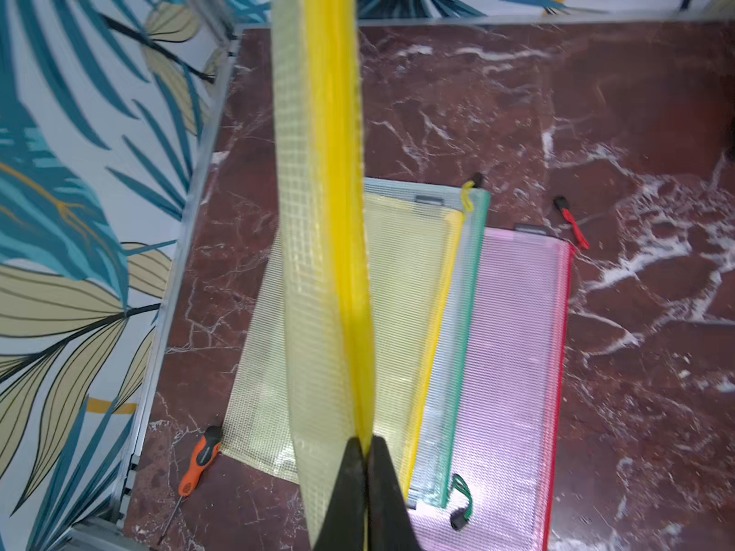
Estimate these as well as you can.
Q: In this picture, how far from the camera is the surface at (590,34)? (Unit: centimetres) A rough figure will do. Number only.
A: 39
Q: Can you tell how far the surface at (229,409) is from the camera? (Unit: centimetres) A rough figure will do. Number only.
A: 39
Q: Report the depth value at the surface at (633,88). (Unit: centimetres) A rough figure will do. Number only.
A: 37
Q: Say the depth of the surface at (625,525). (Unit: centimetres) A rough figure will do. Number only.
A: 31
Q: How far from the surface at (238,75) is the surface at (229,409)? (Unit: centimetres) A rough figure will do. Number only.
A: 46
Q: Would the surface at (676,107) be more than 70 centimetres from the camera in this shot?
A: no
